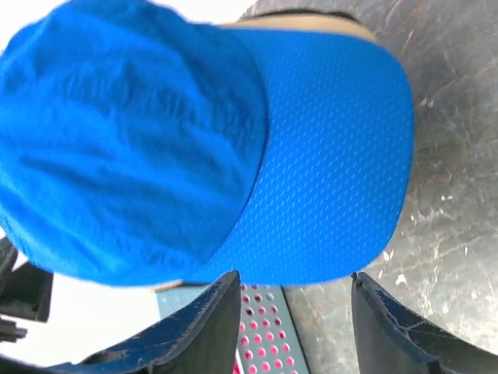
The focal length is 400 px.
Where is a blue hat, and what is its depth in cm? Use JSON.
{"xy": [152, 146], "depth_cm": 19.8}
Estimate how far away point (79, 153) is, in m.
0.191
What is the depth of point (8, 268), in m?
0.362
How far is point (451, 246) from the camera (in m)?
0.297
